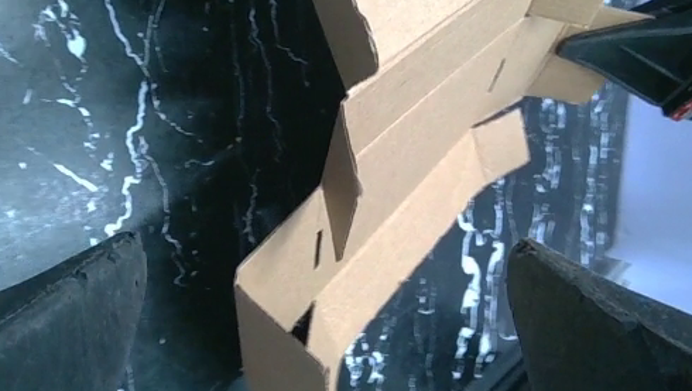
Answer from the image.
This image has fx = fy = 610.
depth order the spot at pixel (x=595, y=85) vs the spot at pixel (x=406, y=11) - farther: the spot at pixel (x=595, y=85)
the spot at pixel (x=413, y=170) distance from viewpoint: 353 mm
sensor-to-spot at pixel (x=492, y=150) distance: 433 mm
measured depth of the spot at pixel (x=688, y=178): 738 mm
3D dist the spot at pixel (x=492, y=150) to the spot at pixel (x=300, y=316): 203 mm
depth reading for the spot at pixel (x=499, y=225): 487 mm
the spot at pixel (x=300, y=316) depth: 303 mm
